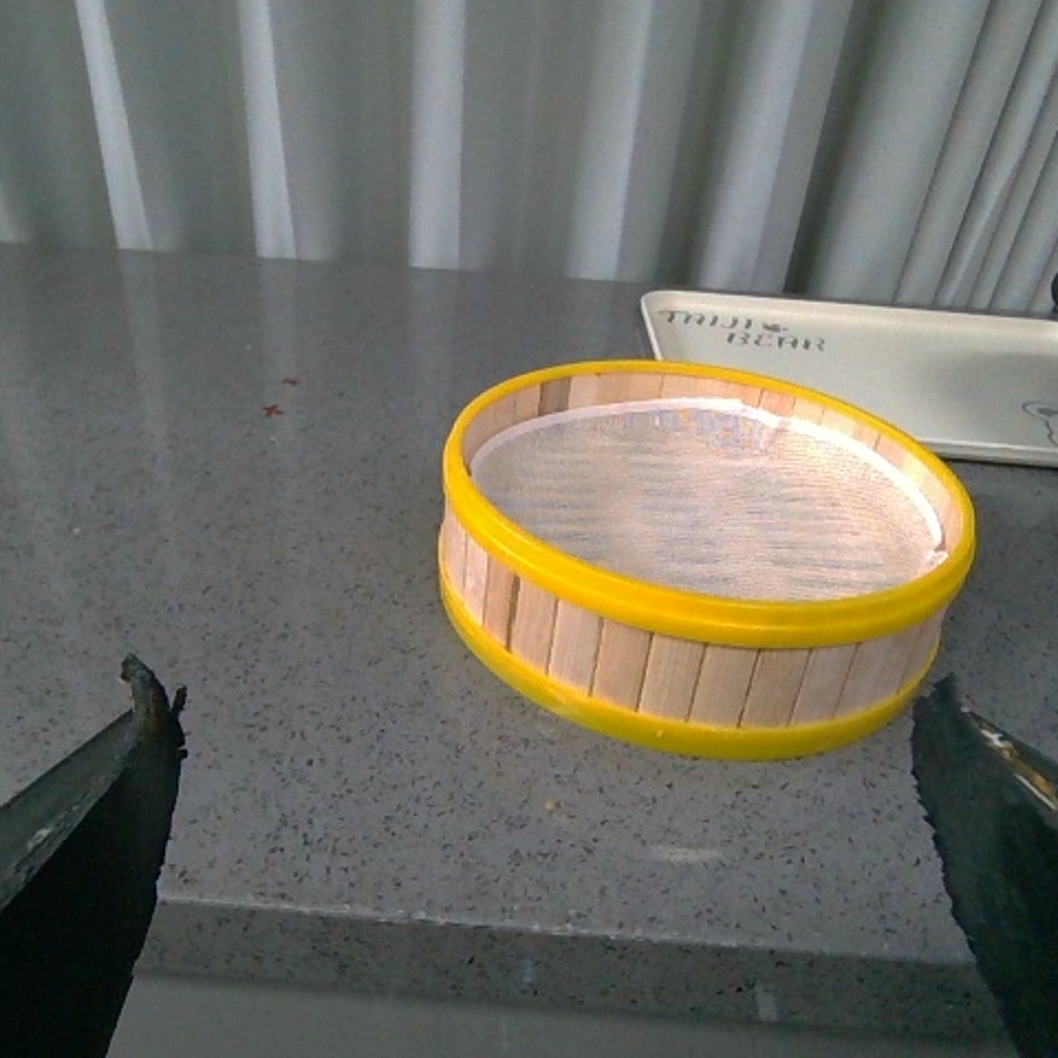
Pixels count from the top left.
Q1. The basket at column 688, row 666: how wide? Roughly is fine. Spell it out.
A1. Eighteen centimetres

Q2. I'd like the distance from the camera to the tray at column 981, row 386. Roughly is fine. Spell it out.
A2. Sixty-five centimetres

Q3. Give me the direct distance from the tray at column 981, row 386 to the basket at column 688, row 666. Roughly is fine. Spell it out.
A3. Forty-nine centimetres

